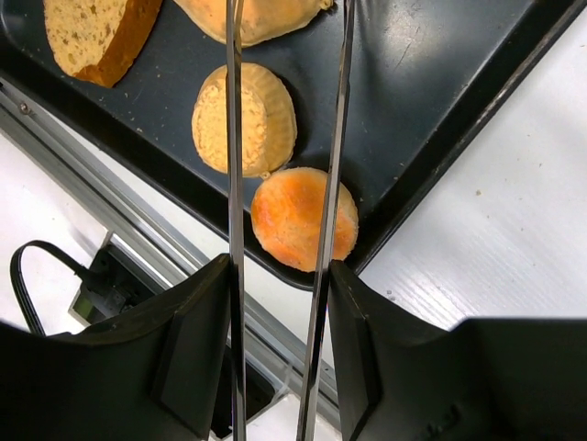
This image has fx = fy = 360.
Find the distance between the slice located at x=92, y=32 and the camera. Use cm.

22.3 cm

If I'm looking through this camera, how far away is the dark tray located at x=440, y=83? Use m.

0.193 m

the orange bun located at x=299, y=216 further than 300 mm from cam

Nope

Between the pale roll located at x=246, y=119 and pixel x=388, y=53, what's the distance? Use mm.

86 mm

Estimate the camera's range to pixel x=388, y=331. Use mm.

73 mm

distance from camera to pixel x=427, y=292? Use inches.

9.4 in

